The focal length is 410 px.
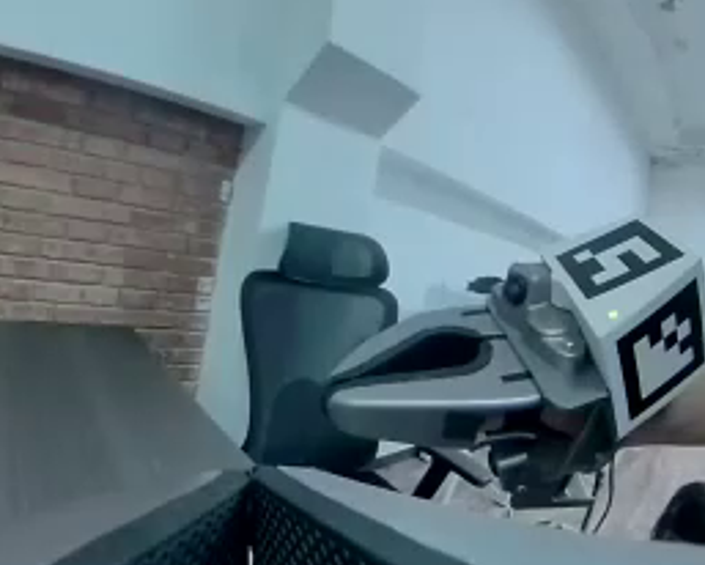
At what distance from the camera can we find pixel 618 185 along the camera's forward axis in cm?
357.2

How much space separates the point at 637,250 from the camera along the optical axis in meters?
0.196

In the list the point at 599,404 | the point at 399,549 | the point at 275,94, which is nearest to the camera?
the point at 399,549

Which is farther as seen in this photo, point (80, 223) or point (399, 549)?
point (80, 223)

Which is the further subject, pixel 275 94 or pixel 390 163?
pixel 390 163

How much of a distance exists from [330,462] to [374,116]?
1.004 m

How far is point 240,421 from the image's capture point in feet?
3.504

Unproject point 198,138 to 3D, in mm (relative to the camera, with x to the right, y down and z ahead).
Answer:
(-426, -413, 1073)

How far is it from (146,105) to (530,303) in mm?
1072

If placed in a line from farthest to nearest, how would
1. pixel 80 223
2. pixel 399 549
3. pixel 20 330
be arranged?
1. pixel 80 223
2. pixel 20 330
3. pixel 399 549

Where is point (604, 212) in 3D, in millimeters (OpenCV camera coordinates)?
(2140, -552, 3348)

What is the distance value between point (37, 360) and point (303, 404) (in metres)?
0.637

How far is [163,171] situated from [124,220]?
174mm

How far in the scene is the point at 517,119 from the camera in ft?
6.685

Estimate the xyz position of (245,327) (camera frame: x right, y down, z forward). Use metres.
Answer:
(-0.259, 0.114, 0.989)

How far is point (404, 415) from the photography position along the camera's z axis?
0.681ft

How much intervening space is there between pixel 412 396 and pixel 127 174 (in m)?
1.022

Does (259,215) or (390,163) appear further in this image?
(390,163)

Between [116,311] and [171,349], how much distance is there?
214mm

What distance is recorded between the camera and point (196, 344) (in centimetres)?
120.5

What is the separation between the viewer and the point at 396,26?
1061mm

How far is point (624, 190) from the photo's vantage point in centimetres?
373.7

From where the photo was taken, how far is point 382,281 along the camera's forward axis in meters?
1.201
